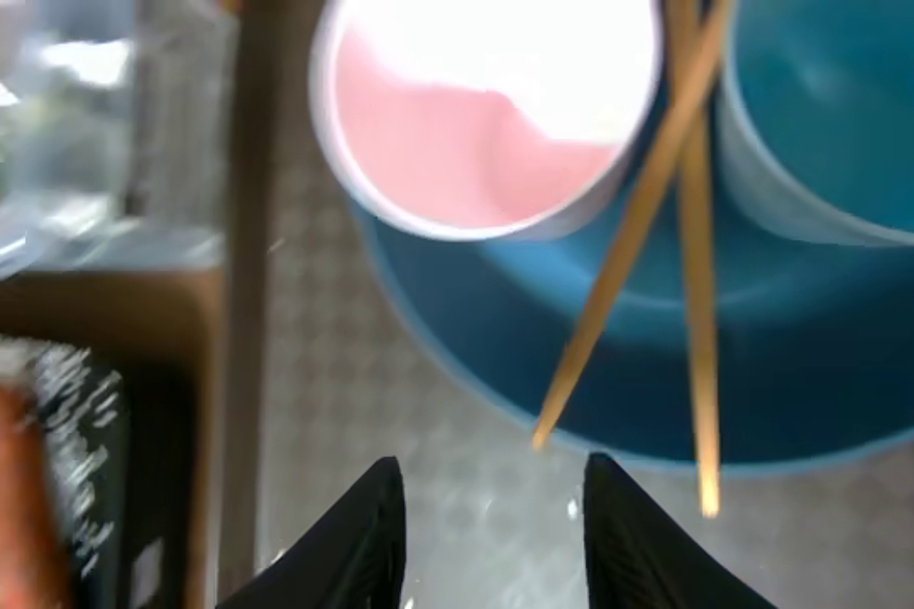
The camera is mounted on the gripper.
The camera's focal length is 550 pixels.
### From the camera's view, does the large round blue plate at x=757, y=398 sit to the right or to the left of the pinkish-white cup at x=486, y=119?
right

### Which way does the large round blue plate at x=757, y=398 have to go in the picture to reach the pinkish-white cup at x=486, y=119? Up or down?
up

